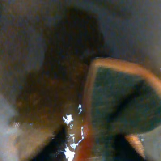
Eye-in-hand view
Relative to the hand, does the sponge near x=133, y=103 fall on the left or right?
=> right
